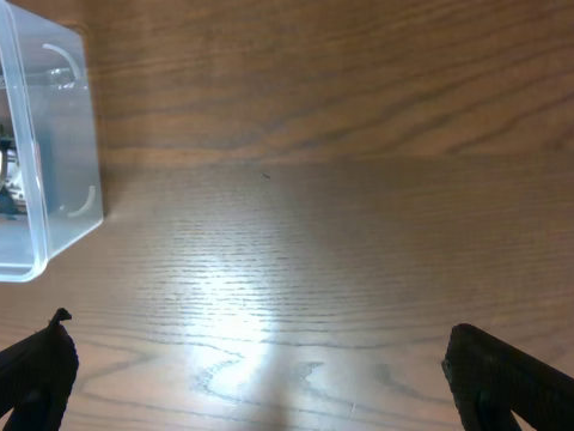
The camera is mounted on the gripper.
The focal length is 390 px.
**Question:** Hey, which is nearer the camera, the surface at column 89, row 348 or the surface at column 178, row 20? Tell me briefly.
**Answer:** The surface at column 178, row 20 is the nearer one.

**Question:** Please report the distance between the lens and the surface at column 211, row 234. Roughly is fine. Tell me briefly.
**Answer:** 330 millimeters from the camera.

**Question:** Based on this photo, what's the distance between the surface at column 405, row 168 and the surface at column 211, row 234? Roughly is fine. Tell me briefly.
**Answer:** Best guess: 166 millimeters.

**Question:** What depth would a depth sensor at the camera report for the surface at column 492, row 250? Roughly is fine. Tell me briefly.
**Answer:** About 311 millimeters from the camera.

